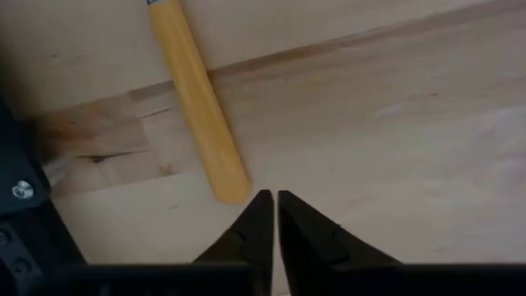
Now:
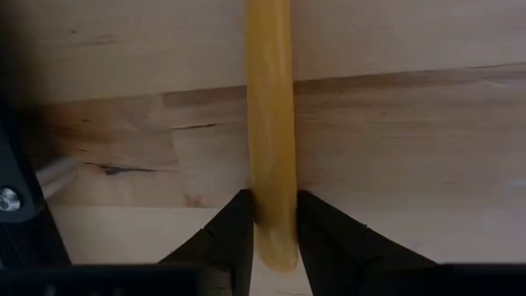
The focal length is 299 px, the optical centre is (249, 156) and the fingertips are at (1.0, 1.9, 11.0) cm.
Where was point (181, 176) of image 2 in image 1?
[153, 153]
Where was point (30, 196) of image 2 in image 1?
[41, 183]
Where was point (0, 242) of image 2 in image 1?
[19, 229]
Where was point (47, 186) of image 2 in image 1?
[50, 178]
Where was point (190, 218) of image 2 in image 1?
[165, 186]
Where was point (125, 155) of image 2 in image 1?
[107, 145]
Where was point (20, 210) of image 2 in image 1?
[34, 196]
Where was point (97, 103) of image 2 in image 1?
[79, 108]
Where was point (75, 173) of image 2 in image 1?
[69, 168]
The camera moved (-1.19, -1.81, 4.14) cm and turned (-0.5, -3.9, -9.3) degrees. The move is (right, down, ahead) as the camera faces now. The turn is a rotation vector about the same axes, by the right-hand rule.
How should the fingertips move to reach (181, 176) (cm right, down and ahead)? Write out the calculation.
In image 1: (153, 153)
Lens distortion: small
With the camera's turn undone = (153, 153) rotated by (0.5, 3.9, 9.3) degrees = (177, 137)
Shift in y = 137 - 176 = -39 px
Pixels from centre = 137 - 156 = -19 px
Depth = (focal length × move down - pixels from centre × move ahead) / shift = (299 × (-1.81) - (-19) × 4.14) / (-39) = (-541.19 - (-78.66)) / (-39) = -462.53 / (-39) = 11.9 cm
Right of the camera = (x - centre x) × depth / focal length = (181 - 249) × 11.9 / 299 = -2.7 cm
Down from the camera = (y - centre y) × depth / focal length = (176 - 156) × 11.9 / 299 = 0.8 cm
Offset = (right, down, depth) - fingertips = (-2.7, 0.8, 11.9) - (1.0, 1.9, 11.0) = (-3.7, -1.1, 0.9) cm
Between the fingers? maybe
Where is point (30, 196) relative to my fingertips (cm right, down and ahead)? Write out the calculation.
In image 1: (41, 183)
Lens distortion: small
With the camera's turn undone = (41, 183) rotated by (0.5, 3.9, 9.3) degrees = (69, 148)
Shift in y = 148 - 196 = -48 px
Pixels from centre = 148 - 156 = -8 px
Depth = (focal length × move down - pixels from centre × move ahead) / shift = (299 × (-1.81) - (-8) × 4.14) / (-48) = (-541.19 - (-33.12)) / (-48) = -508.07 / (-48) = 10.6 cm
Right of the camera = (x - centre x) × depth / focal length = (30 - 249) × 10.6 / 299 = -7.8 cm
Down from the camera = (y - centre y) × depth / focal length = (196 - 156) × 10.6 / 299 = 1.4 cm
Offset = (right, down, depth) - fingertips = (-7.8, 1.4, 10.6) - (1.0, 1.9, 11.0) = (-8.8, -0.5, -0.4) cm
Between the fingers? no
